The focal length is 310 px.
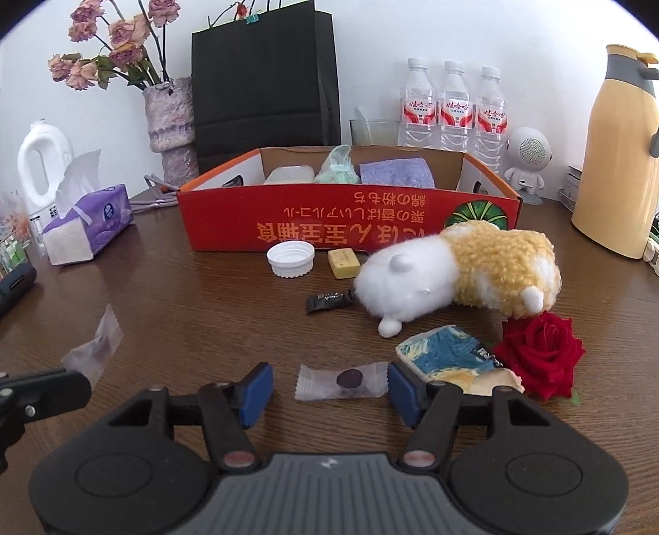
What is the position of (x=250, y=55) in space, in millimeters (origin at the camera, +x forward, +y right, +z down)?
(371, -130, -393)

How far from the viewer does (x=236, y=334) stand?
0.665 feet

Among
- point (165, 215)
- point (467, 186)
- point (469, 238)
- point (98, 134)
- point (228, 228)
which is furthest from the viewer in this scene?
point (98, 134)

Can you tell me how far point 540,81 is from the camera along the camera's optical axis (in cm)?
34.4

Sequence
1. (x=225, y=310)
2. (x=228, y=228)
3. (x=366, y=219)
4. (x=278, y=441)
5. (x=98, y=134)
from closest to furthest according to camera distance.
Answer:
(x=278, y=441), (x=225, y=310), (x=366, y=219), (x=228, y=228), (x=98, y=134)

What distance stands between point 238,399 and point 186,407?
1.8 centimetres

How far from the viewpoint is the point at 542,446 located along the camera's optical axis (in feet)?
0.17

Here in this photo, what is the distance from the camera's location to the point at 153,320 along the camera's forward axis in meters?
0.22

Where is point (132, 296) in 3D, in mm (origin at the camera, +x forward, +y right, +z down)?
(248, -188, 0)

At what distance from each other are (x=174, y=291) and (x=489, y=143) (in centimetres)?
49.9

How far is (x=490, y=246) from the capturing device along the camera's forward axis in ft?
0.54

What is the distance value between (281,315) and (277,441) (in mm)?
98

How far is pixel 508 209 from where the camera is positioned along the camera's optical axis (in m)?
0.22

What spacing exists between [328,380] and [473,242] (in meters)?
0.12

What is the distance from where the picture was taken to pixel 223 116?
1.463 ft

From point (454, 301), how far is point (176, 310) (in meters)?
0.21

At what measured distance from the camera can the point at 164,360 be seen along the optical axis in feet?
0.60

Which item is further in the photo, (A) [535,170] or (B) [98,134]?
(B) [98,134]

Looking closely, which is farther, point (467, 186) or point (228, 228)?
point (467, 186)

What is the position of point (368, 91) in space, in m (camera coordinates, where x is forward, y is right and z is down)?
(0.459, 0.068, -0.371)

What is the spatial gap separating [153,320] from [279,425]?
0.476ft

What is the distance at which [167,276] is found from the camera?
0.887ft
